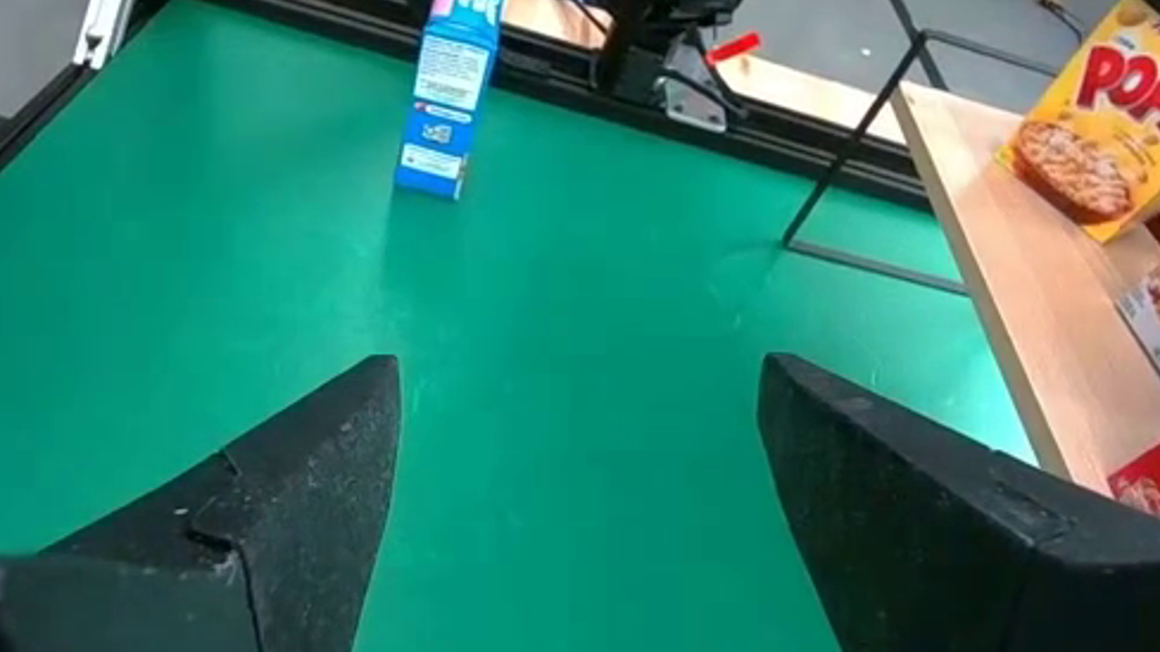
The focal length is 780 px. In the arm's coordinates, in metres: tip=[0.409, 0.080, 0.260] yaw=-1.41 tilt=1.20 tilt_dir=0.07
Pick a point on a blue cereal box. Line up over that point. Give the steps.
Blue cereal box: pixel (459, 46)
Spot straight below the gripper: below the image
Offset right in the image ≈ -0.021 m
Offset up in the image ≈ 0.331 m
Image right, in the arm's axes = (cos(yaw), sin(yaw)) = (cos(-1.41), sin(-1.41)) = (0.160, -0.987)
Image up, in the arm's axes = (-sin(yaw), cos(yaw)) = (0.987, 0.160)
Move = offset right · image right + offset up · image up = -0.021 · (0.160, -0.987) + 0.331 · (0.987, 0.160) = (0.323, 0.074) m
Target = tip + move = (0.409, 0.080) + (0.323, 0.074) = (0.732, 0.154) m
Length of the move = √(0.323² + 0.074²) = 0.331 m
Already lined up (within 0.02 m)? 0.331 ≥ 0.02, so no
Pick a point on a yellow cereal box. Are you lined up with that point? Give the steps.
Yellow cereal box: pixel (1135, 122)
Spot straight below the gripper: below the image
Offset right in the image ≈ 0.301 m
Offset up in the image ≈ 0.253 m
Image right, in the arm's axes = (cos(yaw), sin(yaw)) = (cos(-1.41), sin(-1.41)) = (0.160, -0.987)
Image up, in the arm's axes = (-sin(yaw), cos(yaw)) = (0.987, 0.160)
Move = offset right · image right + offset up · image up = 0.301 · (0.160, -0.987) + 0.253 · (0.987, 0.160) = (0.298, -0.257) m
Target = tip + move = (0.409, 0.080) + (0.298, -0.257) = (0.707, -0.177) m
Length of the move = √(0.298² + (-0.257)²) = 0.394 m
Lined up (within 0.02 m)? 0.394 ≥ 0.02, so no
